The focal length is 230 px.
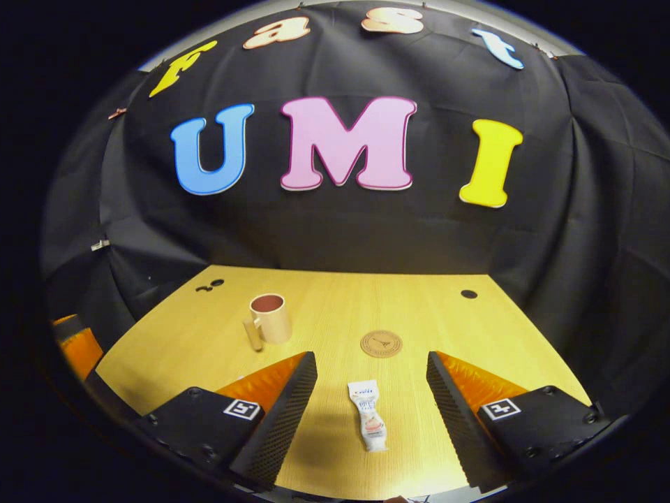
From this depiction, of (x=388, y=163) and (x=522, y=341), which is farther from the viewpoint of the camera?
(x=388, y=163)

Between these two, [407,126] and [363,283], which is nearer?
[407,126]

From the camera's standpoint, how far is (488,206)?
0.555 meters

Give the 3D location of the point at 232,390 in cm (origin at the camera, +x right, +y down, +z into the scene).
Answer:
(-5.8, 8.1, 8.9)

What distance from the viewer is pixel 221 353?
40.1cm

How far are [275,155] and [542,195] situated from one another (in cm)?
85.1

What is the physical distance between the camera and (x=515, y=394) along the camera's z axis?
5.8 centimetres

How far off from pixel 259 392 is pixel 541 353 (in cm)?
55.5

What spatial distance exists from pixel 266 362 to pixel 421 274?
577 millimetres

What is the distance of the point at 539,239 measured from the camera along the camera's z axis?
55.4 centimetres

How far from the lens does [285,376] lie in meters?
0.110

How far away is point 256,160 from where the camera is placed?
0.568 meters

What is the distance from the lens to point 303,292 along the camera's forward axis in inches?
25.96

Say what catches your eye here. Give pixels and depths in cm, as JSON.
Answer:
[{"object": "small white toothpaste tube", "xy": [369, 414], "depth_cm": 25.6}, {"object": "round tan coaster", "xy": [381, 344], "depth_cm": 43.1}, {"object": "cup", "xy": [270, 318], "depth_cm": 41.7}]

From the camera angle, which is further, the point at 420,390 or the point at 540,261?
the point at 540,261

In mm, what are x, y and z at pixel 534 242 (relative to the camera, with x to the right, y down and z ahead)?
(701, -46, 564)

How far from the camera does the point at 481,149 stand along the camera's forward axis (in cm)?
47.7

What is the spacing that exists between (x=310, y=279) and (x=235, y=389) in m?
0.648
